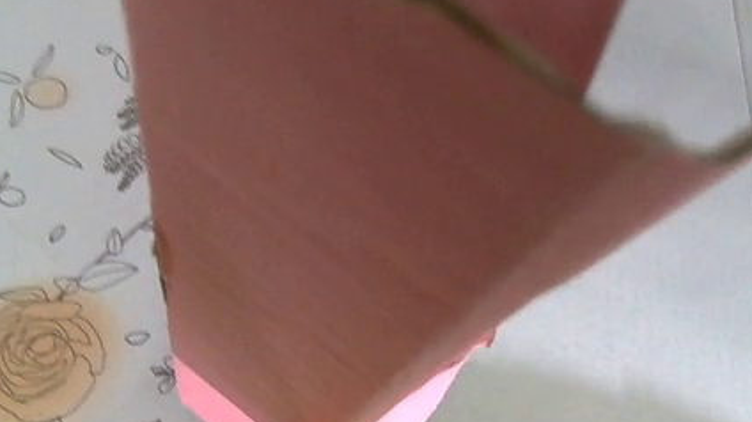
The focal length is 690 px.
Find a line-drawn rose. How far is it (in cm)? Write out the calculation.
Position in the image: (32, 362)
Edge pixels: (4, 305), (57, 418)
Span in pixels = √((57 − 4)² + (418 − 305)²) = 125 px
Actual span ≈ 2.6 cm
Depth = focal length × actual span ÷ span in pixels = 690 × 2.6 ÷ 125 = 14.4 cm
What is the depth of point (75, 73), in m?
0.170
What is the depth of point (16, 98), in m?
0.163
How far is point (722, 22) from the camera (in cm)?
24.9
